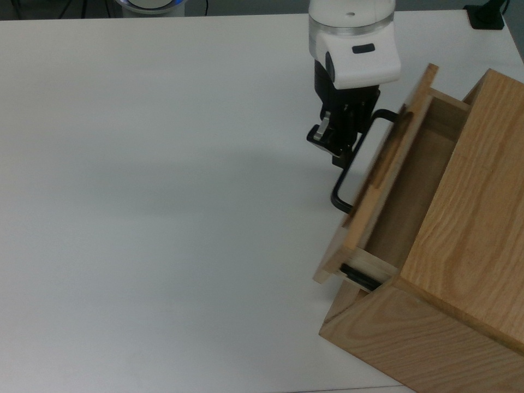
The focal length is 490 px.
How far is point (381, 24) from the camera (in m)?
0.494
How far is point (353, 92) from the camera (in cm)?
55.4
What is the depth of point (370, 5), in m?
0.479
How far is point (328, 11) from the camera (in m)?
0.493
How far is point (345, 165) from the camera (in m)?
0.668
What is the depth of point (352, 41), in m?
0.493
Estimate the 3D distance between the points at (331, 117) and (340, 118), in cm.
1.8
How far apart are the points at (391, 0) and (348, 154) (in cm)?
22.0
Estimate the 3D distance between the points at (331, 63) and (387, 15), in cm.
7.3
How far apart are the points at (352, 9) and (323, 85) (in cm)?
10.4
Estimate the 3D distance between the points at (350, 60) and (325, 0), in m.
0.067
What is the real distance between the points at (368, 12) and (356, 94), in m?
0.100
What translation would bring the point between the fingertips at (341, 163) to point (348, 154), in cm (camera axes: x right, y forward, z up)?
0.2, -2.5, 1.1
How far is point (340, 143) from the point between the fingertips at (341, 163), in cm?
5.4
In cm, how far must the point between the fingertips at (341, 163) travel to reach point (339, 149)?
5.9
